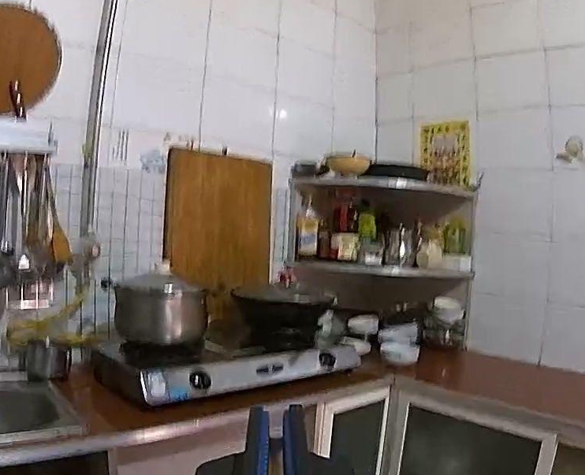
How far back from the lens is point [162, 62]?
Looks like 1544 mm.
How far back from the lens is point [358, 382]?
Looks like 1343 mm.
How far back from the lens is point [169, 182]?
Looks like 1556 mm.
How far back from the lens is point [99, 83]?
Looks like 1382 mm.
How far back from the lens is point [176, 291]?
Looks like 1151 mm.
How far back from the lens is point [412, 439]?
Looks like 1395 mm.
